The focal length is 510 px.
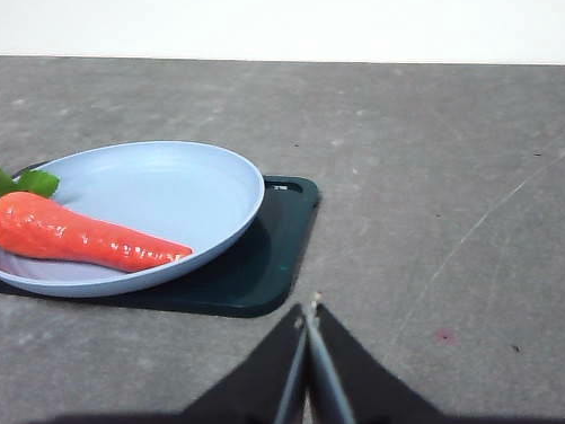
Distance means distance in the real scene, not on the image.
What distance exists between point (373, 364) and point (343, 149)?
409 millimetres

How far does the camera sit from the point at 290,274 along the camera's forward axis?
325mm

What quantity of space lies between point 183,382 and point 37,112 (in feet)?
1.532

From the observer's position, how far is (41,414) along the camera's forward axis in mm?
255

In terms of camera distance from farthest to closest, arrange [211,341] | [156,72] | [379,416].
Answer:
1. [156,72]
2. [211,341]
3. [379,416]

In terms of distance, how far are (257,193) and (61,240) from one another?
130mm

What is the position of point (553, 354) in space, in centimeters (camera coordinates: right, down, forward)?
(14.4, 7.6, 26.4)

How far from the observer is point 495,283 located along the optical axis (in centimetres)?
31.4

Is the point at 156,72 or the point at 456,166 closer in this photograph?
the point at 456,166

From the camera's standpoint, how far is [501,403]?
0.794 ft

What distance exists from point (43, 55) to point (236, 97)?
1.287ft

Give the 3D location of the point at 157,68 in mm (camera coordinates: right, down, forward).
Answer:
(-181, -208, 752)

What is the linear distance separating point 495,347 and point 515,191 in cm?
17.9

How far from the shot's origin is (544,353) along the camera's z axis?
265 mm

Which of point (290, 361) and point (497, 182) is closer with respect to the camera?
point (290, 361)

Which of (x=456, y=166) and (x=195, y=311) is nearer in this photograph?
(x=195, y=311)

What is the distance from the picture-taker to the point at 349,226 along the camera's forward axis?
0.380 metres

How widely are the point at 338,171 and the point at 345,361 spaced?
36.5cm

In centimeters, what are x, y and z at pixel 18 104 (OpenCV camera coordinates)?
(-32.0, -13.1, 64.1)

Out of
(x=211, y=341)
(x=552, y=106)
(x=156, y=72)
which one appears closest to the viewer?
(x=211, y=341)

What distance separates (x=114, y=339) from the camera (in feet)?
0.968

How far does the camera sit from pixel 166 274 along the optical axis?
300mm

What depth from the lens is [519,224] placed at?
366 mm
